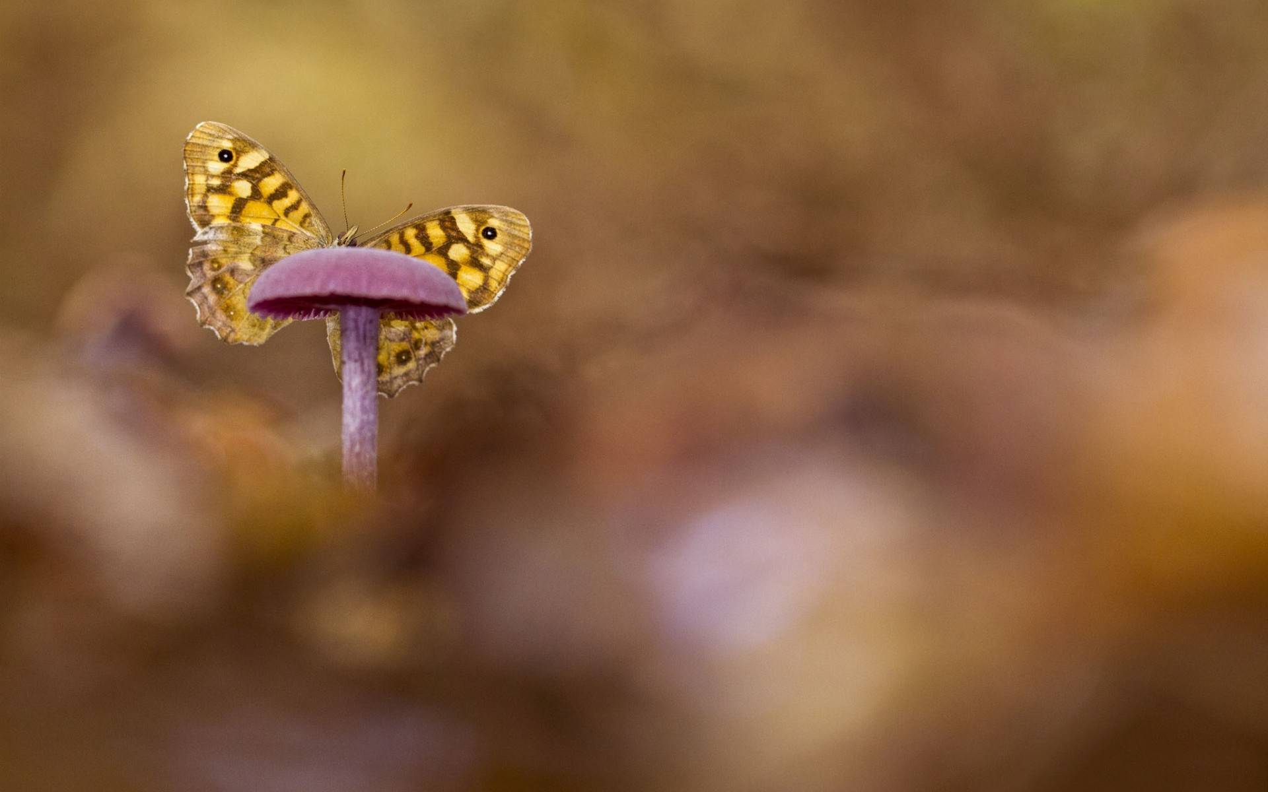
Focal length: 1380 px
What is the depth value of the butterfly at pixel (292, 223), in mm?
180 mm
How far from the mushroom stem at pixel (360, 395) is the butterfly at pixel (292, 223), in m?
0.031 m
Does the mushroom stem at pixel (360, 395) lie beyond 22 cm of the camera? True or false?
false
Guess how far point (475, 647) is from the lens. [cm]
9.8 cm
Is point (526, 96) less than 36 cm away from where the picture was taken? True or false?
true
